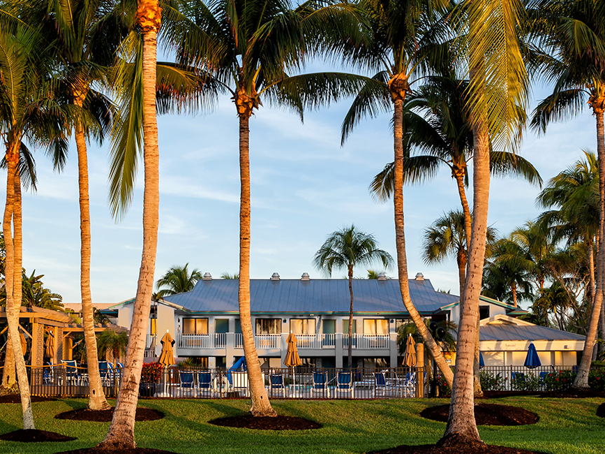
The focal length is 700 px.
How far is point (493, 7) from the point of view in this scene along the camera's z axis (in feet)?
29.7

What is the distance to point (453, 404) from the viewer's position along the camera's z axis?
9.91 m

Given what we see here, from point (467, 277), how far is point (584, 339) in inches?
911

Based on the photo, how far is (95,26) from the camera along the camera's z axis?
16626mm

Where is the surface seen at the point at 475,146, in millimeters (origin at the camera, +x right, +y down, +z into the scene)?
(2589, -1204, 10404)

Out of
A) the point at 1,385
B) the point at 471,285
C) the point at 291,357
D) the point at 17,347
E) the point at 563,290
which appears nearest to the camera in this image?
the point at 471,285

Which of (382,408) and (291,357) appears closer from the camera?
(382,408)

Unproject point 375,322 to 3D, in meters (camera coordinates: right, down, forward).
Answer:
(4.21, 5.46, 40.09)

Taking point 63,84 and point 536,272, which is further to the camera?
point 536,272

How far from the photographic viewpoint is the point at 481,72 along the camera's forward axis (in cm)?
905

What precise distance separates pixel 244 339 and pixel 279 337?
23.7m

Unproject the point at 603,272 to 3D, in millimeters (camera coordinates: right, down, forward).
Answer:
(7214, 1077, 16543)

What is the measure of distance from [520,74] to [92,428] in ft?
36.2

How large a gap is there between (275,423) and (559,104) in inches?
509

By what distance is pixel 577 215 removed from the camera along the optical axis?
87.6ft

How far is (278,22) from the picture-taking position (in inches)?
582

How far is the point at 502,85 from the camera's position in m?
8.90

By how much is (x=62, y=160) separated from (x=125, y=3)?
29.1 ft

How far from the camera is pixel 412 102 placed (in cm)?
1980

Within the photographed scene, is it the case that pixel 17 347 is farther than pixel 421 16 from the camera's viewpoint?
No

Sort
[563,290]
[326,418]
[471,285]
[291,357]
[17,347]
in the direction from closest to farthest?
[471,285], [17,347], [326,418], [291,357], [563,290]

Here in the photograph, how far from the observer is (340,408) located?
17305 mm

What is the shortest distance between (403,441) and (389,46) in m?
9.22
